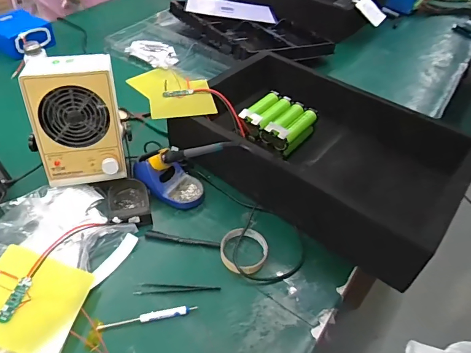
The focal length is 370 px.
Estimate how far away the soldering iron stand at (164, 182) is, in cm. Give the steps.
Opposite edges: (144, 155), (195, 207)
Actual size across the view ~ 14.4 cm
Apparent size = sqrt((195 - 144)**2 + (207 - 155)**2) = 73 px
Distance = focal length * actual size / apparent size = 370 * 14.4 / 73 = 73.0 cm
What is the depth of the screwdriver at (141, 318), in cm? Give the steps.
Opposite edges: (96, 328), (197, 307)
Actual size across the view ~ 15.7 cm
Apparent size = sqrt((197 - 96)**2 + (328 - 307)**2) = 103 px
Distance = focal length * actual size / apparent size = 370 * 15.7 / 103 = 56.4 cm
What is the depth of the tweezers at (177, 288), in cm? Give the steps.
Opposite edges: (135, 290), (220, 290)
Actual size across the view ~ 13.7 cm
Apparent size = 220 - 135 = 85 px
Distance = focal length * actual size / apparent size = 370 * 13.7 / 85 = 59.6 cm
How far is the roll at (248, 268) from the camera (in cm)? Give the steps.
Opposite edges: (219, 251), (268, 251)
Actual size across the view ~ 8.5 cm
Apparent size = 268 - 219 = 49 px
Distance = focal length * actual size / apparent size = 370 * 8.5 / 49 = 64.2 cm
